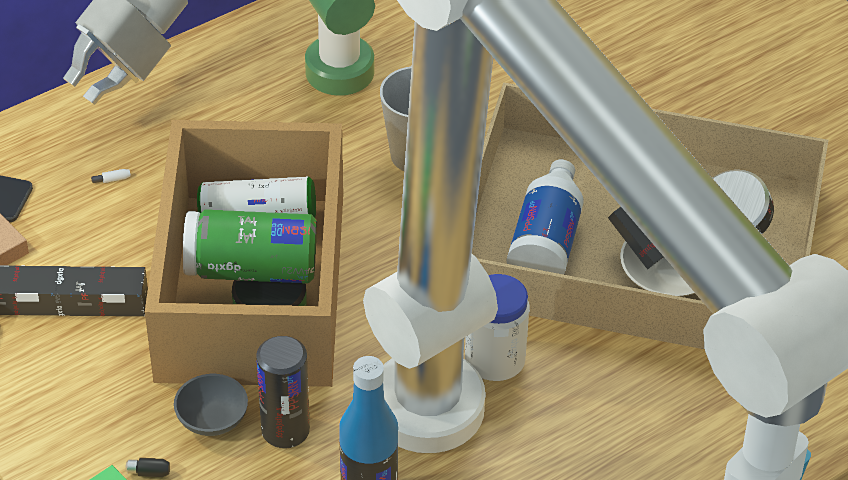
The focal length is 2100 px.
the can @ 283,391 - width (meters)	0.05
the bowl @ 210,404 width (meters)	0.08
